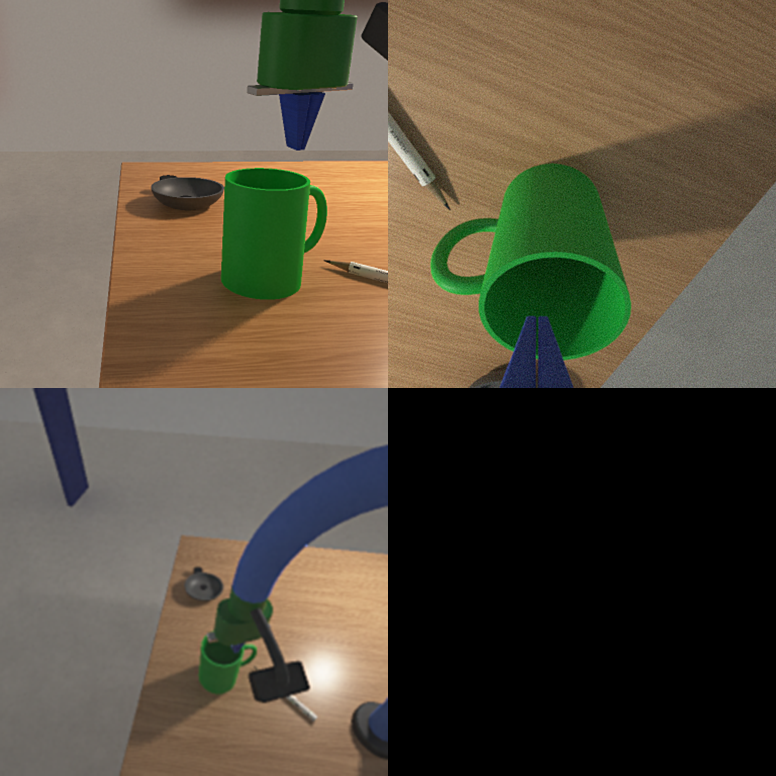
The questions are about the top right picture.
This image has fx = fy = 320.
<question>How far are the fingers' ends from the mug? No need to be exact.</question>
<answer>The fingertips are 104 millimetres from the mug.</answer>
